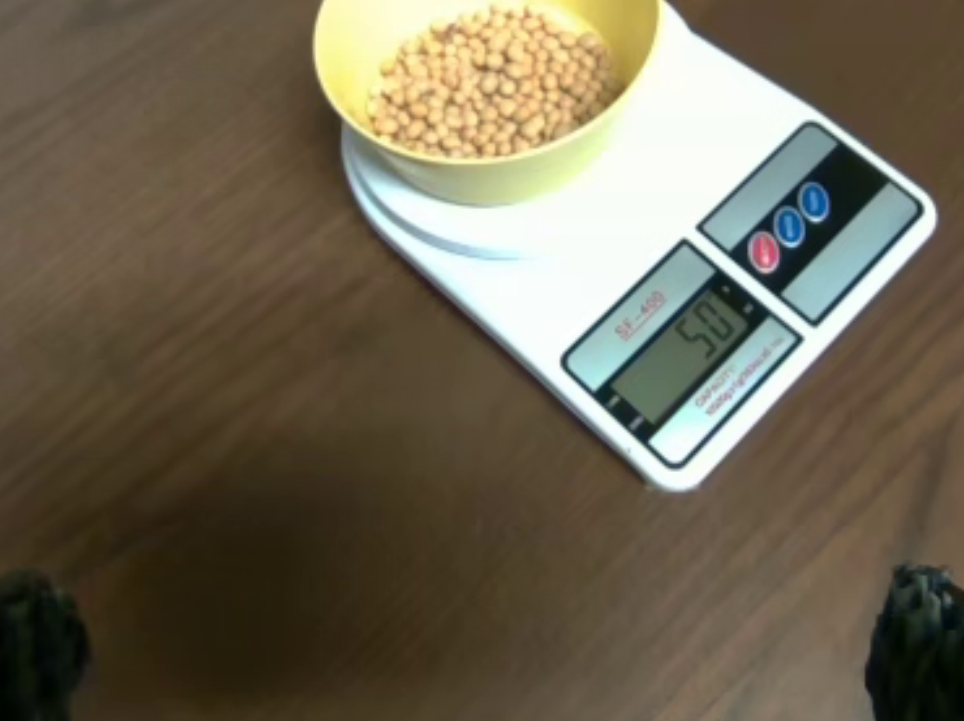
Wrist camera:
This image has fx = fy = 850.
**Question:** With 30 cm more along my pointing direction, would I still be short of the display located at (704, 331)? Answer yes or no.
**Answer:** no

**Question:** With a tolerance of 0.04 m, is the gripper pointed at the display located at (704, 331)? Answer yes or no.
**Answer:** no

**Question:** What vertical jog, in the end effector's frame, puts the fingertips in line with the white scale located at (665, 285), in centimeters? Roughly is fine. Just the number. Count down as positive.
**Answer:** 5

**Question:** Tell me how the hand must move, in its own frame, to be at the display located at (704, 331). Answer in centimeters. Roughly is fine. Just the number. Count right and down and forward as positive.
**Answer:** (8, 6, 20)

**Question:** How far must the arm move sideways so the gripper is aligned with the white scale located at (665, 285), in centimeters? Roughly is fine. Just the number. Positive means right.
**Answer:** 7

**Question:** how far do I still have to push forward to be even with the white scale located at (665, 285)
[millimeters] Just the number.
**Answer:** 209

